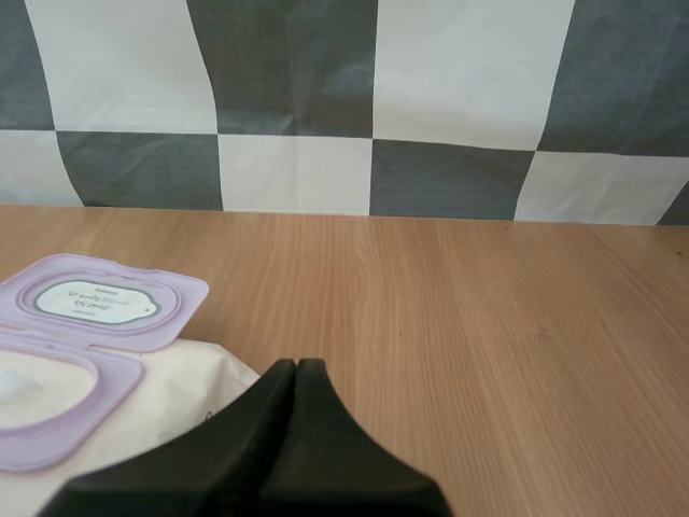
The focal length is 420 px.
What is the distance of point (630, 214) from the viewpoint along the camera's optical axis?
44.1cm

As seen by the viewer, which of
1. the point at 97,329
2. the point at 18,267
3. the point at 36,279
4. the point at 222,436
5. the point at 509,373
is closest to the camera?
the point at 222,436

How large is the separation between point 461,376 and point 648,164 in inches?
11.91

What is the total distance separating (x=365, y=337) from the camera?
0.997 feet

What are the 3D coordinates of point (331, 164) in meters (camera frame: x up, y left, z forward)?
(0.100, 0.016, 0.426)

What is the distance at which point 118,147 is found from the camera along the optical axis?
41.7 centimetres

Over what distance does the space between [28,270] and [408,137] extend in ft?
1.05

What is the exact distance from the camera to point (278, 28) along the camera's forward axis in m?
0.35

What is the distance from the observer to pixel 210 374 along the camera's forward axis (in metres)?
0.20

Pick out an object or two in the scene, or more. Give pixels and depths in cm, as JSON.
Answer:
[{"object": "open lid", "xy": [103, 299], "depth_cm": 23.7}]

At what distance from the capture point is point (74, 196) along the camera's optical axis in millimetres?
440

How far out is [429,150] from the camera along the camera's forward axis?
1.342ft

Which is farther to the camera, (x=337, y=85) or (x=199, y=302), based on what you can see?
(x=337, y=85)

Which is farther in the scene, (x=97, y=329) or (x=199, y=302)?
(x=199, y=302)

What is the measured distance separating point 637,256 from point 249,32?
0.41m

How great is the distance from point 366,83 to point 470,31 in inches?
3.78

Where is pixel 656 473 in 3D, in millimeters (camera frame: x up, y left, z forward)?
(-115, -169, 225)

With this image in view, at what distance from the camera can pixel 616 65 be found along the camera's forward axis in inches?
13.79
